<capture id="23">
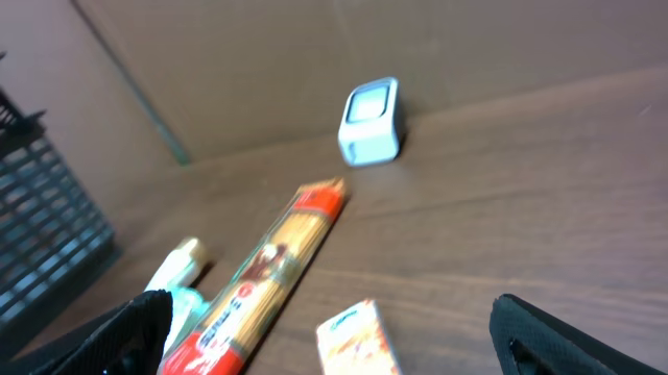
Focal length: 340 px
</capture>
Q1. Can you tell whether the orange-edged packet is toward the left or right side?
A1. left

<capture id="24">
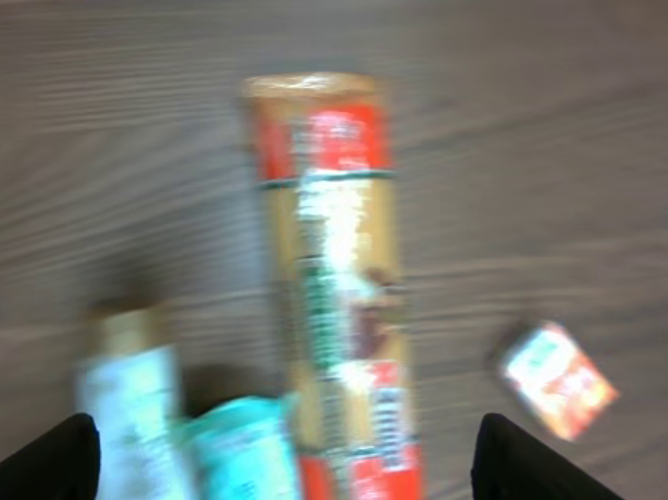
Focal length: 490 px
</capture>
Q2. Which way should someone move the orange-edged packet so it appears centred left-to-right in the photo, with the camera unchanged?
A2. left

